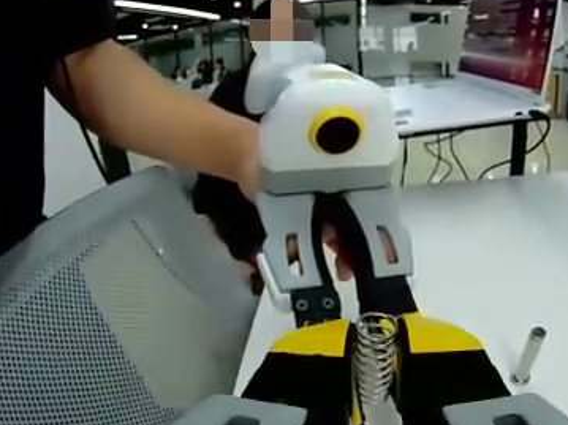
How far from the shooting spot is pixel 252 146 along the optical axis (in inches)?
10.22

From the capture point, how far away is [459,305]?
283 millimetres

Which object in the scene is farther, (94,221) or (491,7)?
(491,7)

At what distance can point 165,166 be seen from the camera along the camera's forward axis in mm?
310

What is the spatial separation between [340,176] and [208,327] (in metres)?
0.19

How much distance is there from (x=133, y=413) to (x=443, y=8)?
5933 millimetres

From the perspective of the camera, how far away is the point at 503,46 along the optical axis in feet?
1.44

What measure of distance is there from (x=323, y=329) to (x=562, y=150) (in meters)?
3.81

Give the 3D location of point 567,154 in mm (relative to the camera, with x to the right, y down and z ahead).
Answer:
(2819, -530, 2455)

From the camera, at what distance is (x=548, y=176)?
1.598 feet

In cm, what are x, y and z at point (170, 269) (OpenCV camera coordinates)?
(-10.1, 5.0, 27.9)

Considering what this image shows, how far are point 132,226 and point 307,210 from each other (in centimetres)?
15.9

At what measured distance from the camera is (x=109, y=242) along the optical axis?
0.777 feet

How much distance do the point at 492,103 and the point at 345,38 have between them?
5.31 meters

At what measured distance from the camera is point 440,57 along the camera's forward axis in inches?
180.21

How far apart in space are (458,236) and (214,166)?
31.1 cm

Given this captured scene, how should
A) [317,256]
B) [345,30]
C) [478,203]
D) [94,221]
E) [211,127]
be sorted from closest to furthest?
[317,256] → [94,221] → [211,127] → [478,203] → [345,30]

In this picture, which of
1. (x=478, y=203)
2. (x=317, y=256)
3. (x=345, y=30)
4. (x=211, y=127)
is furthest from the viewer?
(x=345, y=30)

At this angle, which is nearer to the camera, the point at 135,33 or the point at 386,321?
the point at 386,321

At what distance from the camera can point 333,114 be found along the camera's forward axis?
0.502 feet

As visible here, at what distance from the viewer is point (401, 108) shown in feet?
1.57

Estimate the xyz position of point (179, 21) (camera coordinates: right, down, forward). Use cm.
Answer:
(-206.5, -326.7, 511.9)

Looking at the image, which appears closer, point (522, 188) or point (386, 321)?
point (386, 321)
